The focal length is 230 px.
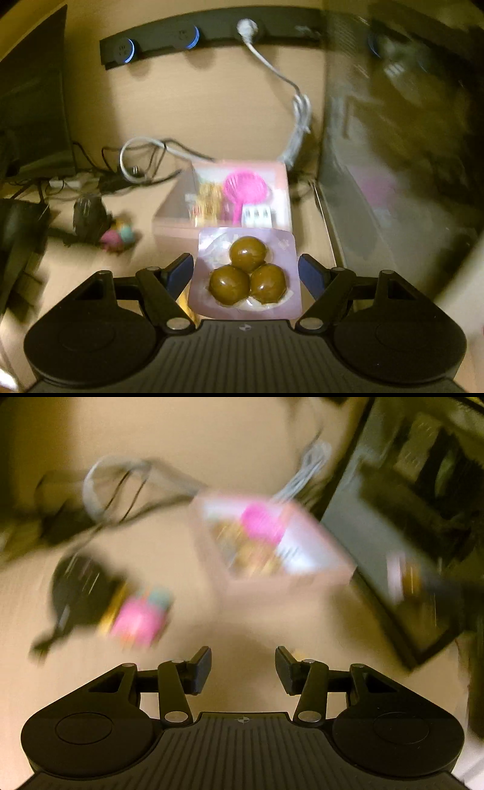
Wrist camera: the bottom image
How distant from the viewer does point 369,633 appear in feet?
1.00

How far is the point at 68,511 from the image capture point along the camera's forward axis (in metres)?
0.26

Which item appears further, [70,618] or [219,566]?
[219,566]

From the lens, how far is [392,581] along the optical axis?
29.1cm

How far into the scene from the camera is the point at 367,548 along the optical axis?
1.076 ft

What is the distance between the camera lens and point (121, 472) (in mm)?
287

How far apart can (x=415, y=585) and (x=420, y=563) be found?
3.4cm

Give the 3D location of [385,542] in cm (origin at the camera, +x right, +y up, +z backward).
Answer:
(22.1, 8.1, -29.7)

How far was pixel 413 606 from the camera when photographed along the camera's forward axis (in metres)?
0.26

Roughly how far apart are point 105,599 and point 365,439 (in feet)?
1.51

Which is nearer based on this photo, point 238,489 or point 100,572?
point 100,572

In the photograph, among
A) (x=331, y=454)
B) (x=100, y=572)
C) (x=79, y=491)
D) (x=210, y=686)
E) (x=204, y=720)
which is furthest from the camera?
(x=331, y=454)

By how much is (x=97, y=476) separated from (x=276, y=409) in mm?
322

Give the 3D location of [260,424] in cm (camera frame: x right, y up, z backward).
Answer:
(2.9, 29.5, -30.8)

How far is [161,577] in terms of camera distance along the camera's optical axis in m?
0.27

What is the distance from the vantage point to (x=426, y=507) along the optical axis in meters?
0.24

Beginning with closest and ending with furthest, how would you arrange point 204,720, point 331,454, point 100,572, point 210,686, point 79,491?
point 204,720 → point 100,572 → point 210,686 → point 79,491 → point 331,454

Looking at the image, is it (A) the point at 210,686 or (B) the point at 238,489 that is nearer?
(A) the point at 210,686

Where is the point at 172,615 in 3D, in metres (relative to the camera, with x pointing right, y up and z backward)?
(-0.079, -0.022, -0.241)

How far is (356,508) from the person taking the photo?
337mm

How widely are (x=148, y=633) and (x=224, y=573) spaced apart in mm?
90

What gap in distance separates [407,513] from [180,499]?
1.302 ft

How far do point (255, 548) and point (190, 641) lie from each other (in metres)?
0.14
